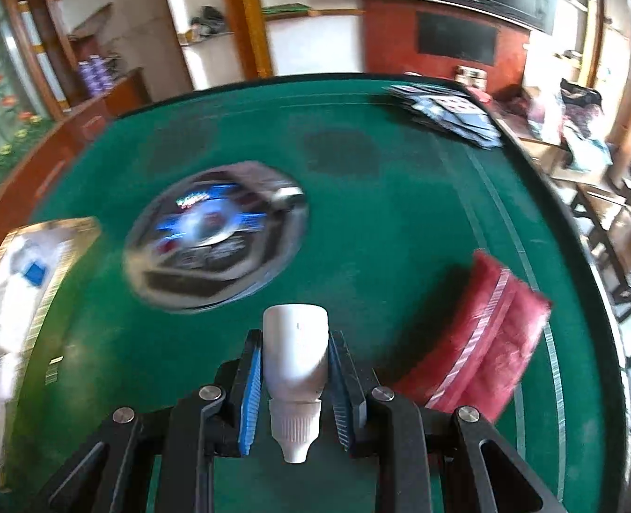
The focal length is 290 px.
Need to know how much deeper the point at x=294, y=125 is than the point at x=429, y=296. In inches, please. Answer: 6.8
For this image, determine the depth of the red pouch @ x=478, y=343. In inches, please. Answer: 6.3
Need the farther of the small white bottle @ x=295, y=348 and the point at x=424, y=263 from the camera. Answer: point at x=424, y=263
